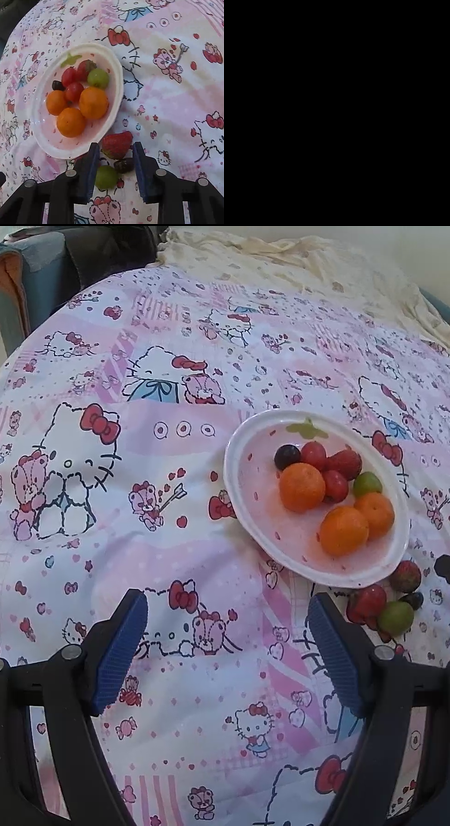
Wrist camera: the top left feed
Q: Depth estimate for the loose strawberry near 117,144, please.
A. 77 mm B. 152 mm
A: B
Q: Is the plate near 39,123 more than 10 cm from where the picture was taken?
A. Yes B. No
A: A
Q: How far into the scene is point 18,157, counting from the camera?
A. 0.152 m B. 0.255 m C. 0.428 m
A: B
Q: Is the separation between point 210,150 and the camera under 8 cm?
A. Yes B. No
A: B
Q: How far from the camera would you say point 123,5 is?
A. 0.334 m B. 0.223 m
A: B
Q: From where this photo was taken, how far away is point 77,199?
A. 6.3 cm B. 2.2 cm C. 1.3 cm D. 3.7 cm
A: A
